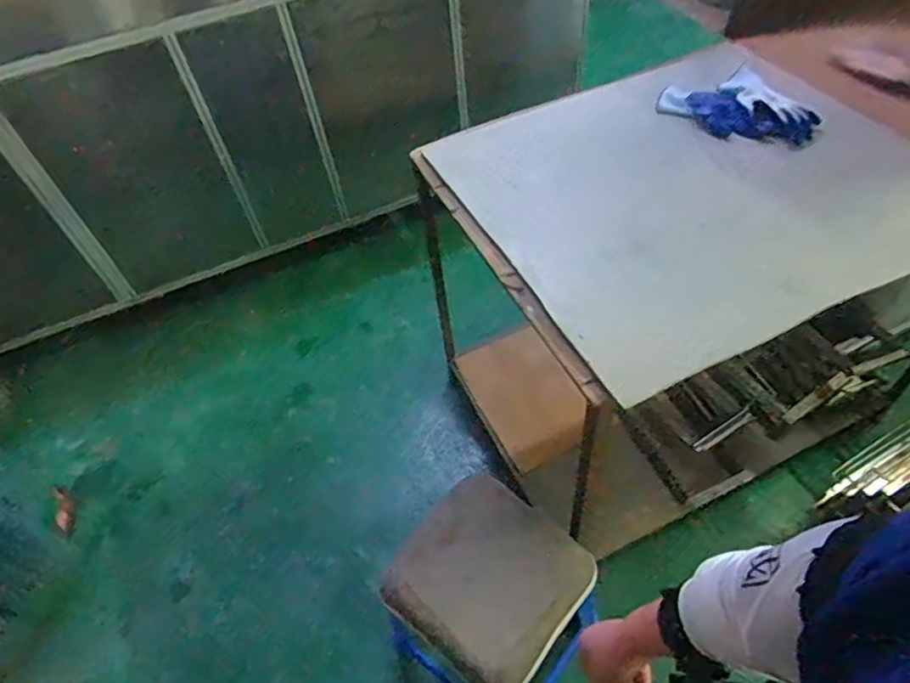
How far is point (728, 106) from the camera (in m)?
1.220
